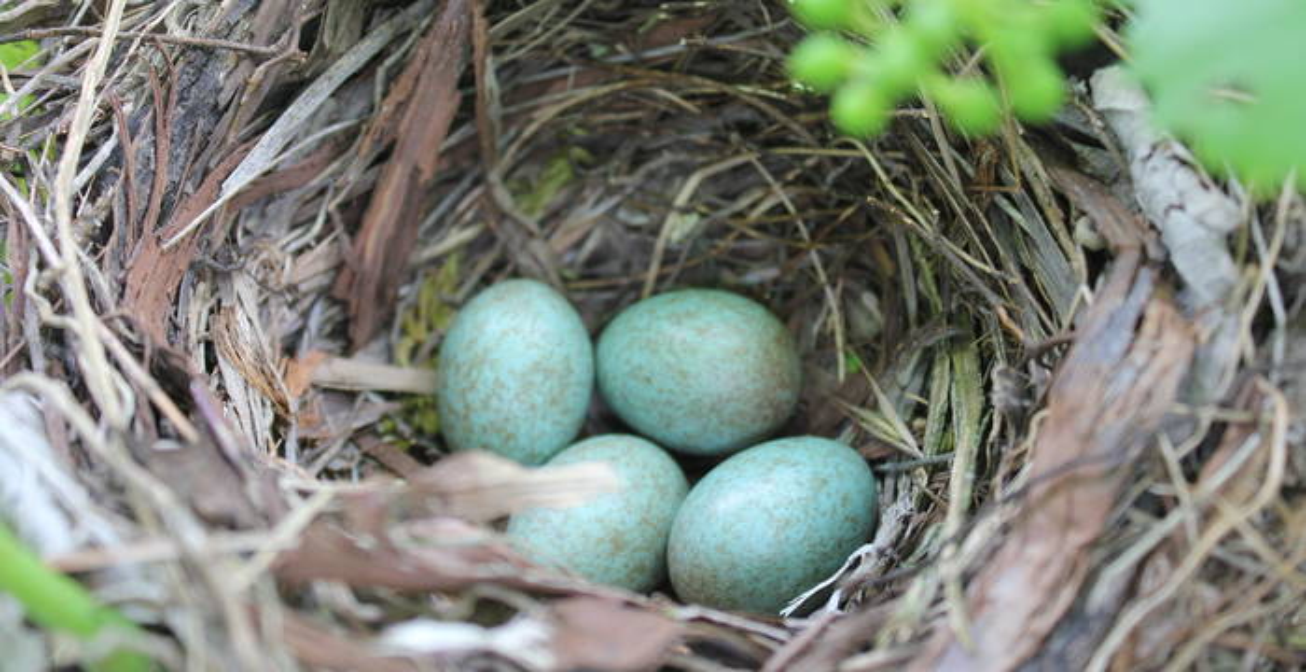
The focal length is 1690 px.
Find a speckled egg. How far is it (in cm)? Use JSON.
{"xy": [700, 370], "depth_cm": 22.8}
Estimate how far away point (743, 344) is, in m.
0.229
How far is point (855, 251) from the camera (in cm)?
23.8
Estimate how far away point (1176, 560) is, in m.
0.168
